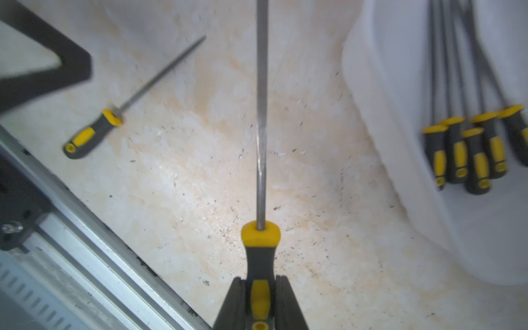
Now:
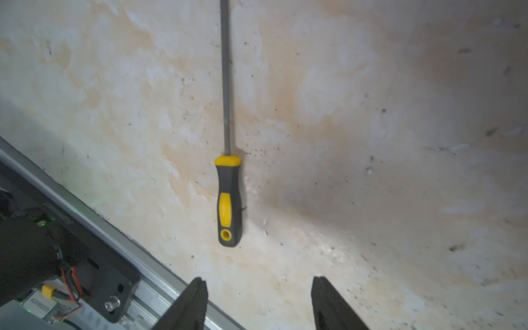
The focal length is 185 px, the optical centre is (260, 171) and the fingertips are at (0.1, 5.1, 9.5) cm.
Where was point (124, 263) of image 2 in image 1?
[36, 193]
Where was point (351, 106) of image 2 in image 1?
[236, 118]
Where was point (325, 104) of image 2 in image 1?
[223, 113]
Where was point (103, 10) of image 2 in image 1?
out of view
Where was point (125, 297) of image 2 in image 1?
[29, 224]
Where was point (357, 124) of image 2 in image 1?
[238, 129]
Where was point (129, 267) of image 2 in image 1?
[42, 197]
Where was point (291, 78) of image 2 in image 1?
[208, 92]
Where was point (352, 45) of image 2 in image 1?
[241, 87]
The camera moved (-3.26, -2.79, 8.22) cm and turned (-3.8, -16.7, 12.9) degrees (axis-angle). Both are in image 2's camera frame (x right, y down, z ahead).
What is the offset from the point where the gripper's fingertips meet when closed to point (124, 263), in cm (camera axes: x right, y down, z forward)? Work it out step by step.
In image 1: (36, 193)
Lens distortion: small, but non-square pixels can throw off triangulation
Depth by eye ≈ 17.3 cm
Right of the camera ≈ -12.7 cm
Down from the camera ≈ 8.1 cm
From the fingertips = (right, down, depth) - fingertips = (-12.7, 8.1, 17.3) - (0.1, 5.1, 9.5) = (-12.8, 3.0, 7.8) cm
If I closed now, would that point be between the fingertips? no
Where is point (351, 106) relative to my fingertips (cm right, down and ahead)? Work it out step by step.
In image 1: (236, 118)
Lens distortion: small
With the camera's turn undone = (236, 118) rotated by (3.8, 16.7, -12.9) degrees = (277, 105)
Disparity in x = 277 - 351 = -74 px
Pixels from centre = 277 - 260 = 17 px
Depth = (focal length * move right - pixels from centre * move ahead) / disparity = (185 * (-3.26) - 17 * 8.22) / (-74) = (-603.1 - 139.74) / (-74) = -742.84 / (-74) = 10.0 cm
Right of the camera ≈ 4.9 cm
Down from the camera ≈ -3.3 cm
From the fingertips = (right, down, depth) - fingertips = (4.9, -3.3, 10.0) - (0.1, 5.1, 9.5) = (4.8, -8.4, 0.5) cm
If I closed now, would that point be between the fingertips? no
